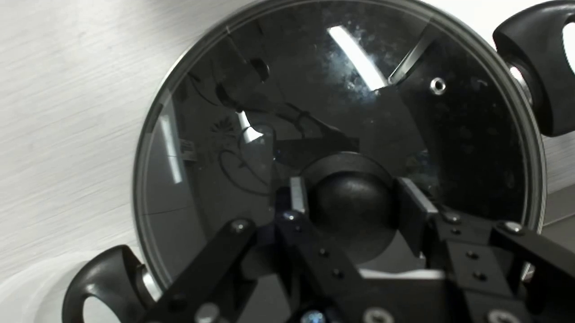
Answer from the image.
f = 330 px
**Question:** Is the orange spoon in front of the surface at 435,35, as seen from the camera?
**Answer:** Not in this picture.

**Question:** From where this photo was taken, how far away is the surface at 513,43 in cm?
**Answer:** 21.1

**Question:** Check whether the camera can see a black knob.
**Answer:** Yes.

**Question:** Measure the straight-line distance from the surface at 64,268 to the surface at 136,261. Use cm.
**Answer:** 14.8

